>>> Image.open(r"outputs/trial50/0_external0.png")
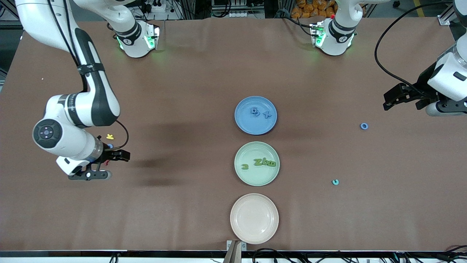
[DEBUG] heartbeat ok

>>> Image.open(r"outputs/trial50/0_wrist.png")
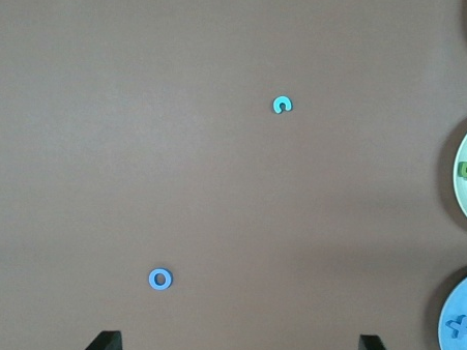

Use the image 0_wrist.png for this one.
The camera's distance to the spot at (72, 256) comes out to 61.0 centimeters.
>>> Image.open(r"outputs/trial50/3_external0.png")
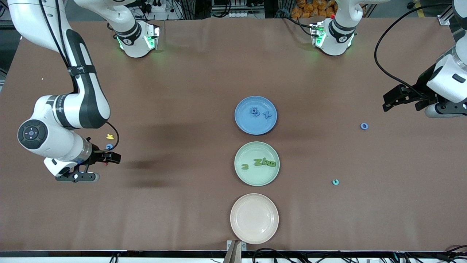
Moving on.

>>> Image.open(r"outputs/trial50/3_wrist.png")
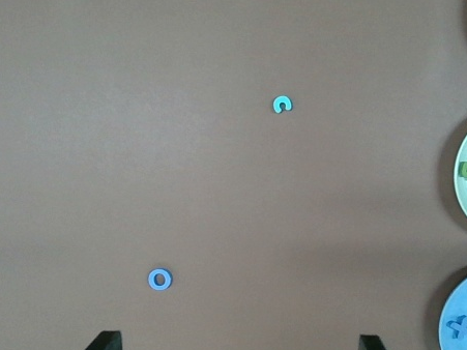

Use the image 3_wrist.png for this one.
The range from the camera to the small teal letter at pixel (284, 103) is 57.0 centimeters.
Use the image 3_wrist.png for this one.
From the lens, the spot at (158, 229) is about 59.7 centimeters away.
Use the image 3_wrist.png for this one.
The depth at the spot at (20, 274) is 61.4 centimeters.
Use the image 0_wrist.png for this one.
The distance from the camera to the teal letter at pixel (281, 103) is 57.4 centimeters.
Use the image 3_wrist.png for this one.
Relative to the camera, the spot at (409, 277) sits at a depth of 57.4 centimeters.
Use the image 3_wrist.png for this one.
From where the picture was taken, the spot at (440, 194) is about 56.5 centimeters away.
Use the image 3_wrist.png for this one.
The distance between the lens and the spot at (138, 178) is 59.5 centimeters.
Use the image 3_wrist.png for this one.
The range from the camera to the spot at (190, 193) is 59.1 centimeters.
